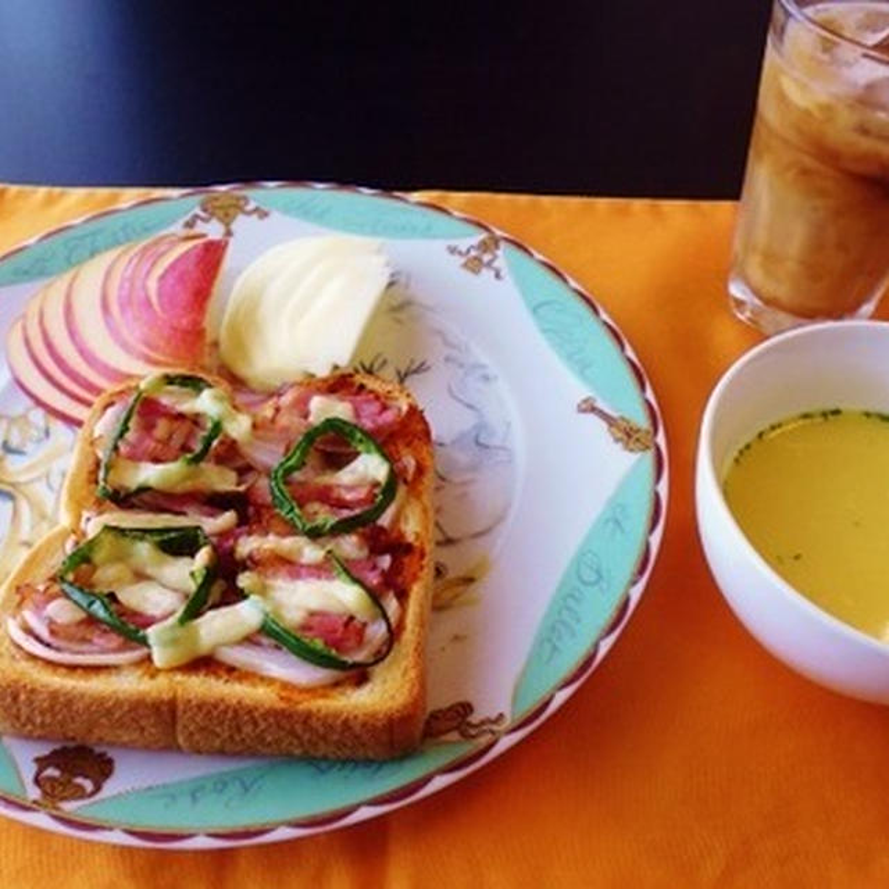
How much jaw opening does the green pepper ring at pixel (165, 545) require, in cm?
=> Approx. 4.4cm
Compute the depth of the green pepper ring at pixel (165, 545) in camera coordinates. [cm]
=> Approx. 59.5cm
